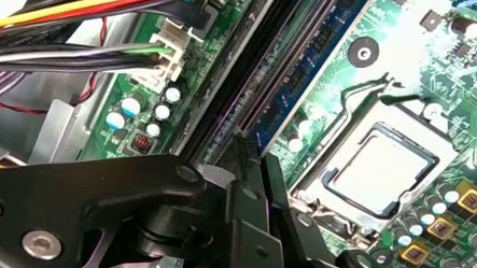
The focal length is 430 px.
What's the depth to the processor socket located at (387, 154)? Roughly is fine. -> 18 cm
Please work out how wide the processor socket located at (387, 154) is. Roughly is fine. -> 6 cm
